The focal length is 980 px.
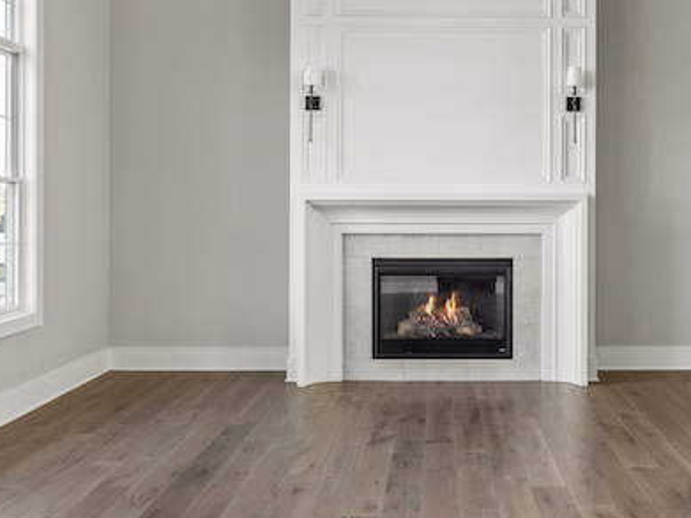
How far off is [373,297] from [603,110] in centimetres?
215

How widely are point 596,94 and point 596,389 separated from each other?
2.08m

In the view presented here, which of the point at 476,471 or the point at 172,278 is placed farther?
the point at 172,278

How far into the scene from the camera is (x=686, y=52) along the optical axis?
691cm

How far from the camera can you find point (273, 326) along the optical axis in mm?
7248

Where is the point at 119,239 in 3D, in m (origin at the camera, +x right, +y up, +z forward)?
(-1.62, 0.15, 7.32)

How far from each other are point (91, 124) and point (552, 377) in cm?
362

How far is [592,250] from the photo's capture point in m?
6.57

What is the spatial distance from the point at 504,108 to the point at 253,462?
10.0 feet

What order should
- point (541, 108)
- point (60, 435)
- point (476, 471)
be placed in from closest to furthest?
point (476, 471) → point (60, 435) → point (541, 108)

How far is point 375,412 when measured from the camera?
576 centimetres

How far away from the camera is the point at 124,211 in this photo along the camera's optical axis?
7321 mm

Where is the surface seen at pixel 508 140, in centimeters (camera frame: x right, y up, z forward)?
(110, 80, 651)

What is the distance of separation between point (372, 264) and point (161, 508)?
120 inches

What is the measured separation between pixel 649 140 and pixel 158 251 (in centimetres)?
365

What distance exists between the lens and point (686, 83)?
691 centimetres

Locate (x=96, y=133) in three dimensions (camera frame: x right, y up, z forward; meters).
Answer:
(-1.72, 0.88, 7.03)

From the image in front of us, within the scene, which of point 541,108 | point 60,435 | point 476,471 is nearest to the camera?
point 476,471

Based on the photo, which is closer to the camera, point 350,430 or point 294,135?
point 350,430

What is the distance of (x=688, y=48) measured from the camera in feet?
22.7

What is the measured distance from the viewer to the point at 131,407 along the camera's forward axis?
236 inches

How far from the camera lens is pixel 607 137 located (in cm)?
695

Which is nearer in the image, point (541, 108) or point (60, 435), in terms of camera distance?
point (60, 435)
